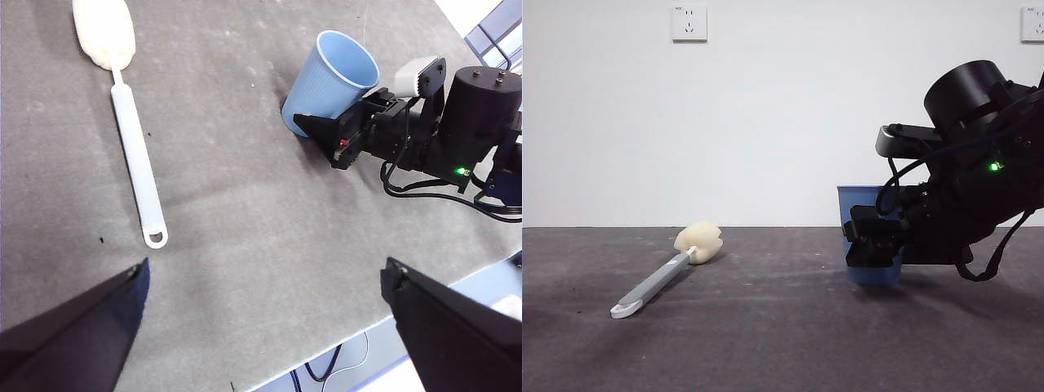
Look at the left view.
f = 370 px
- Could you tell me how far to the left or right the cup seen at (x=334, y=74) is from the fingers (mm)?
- 65 mm right, approximately.
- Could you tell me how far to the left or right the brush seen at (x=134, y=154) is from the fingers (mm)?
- 119 mm left, approximately.
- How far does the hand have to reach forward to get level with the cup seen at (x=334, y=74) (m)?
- The cup seen at (x=334, y=74): 0.262 m.
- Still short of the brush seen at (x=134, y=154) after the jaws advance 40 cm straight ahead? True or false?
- false
